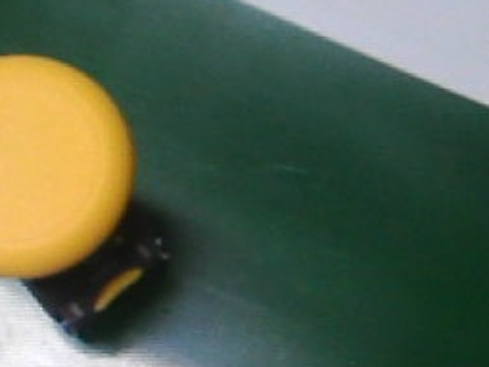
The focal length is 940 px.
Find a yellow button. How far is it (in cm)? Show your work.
Location: (20, 148)
Endpoints: (20, 56), (20, 277)
Size in the image = 277 - 56 = 221 px
Real size: about 3.8 cm
Distance = focal length * real size / size in the image = 940 * 3.8 / 221 = 16.2 cm
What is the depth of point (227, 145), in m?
0.229
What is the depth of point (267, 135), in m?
0.229
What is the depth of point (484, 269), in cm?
22.1
